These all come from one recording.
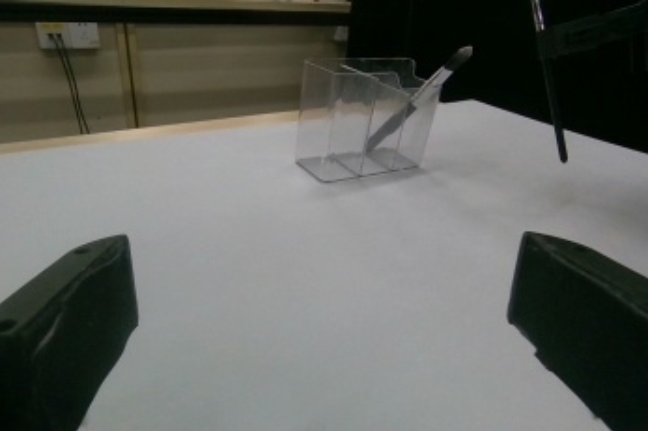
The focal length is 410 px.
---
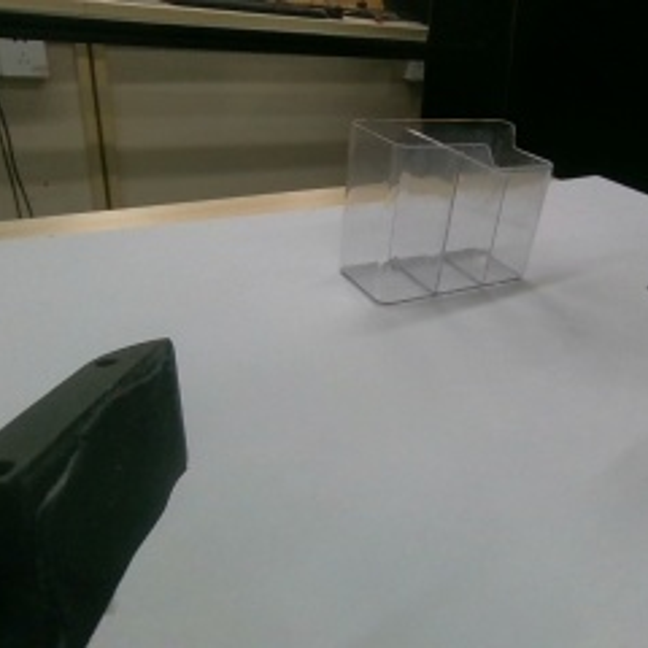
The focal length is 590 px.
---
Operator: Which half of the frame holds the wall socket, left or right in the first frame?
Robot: left
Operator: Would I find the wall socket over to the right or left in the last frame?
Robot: left
